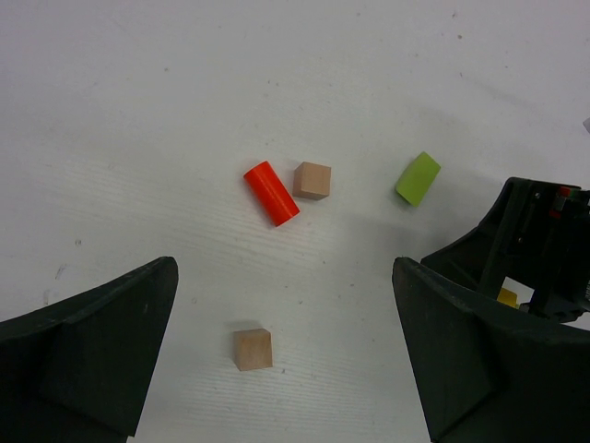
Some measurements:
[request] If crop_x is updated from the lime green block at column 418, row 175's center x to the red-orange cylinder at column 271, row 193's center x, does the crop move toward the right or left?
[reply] left
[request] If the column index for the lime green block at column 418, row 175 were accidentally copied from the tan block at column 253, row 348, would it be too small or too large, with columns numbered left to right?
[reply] too small
